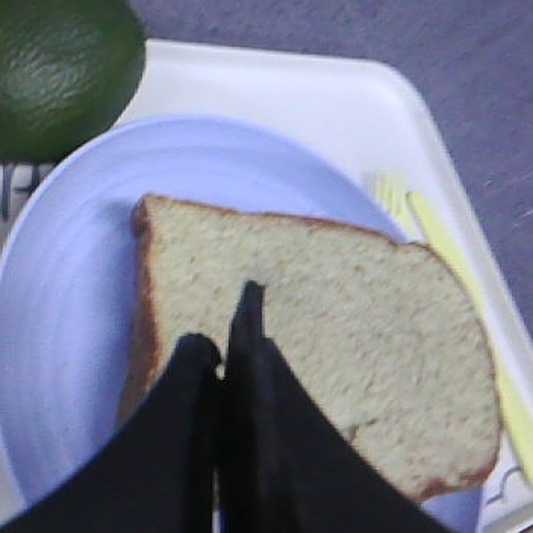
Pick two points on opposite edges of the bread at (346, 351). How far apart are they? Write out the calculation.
True size ≈ 14.4 cm
Opposite edges: (136, 293), (495, 393)
Apparent size = sqrt((495 - 136)^2 + (393 - 293)^2) = 373 px
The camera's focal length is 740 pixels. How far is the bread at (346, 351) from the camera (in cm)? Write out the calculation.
Distance = focal length * true size / apparent size = 740 * 14.4 / 373 = 28.6 cm
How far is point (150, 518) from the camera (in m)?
0.068
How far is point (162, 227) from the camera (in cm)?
26.7
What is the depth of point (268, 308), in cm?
26.8
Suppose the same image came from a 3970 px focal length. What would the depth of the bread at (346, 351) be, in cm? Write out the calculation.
Distance = focal length * true size / apparent size = 3970 * 14.4 / 373 = 153.3 cm
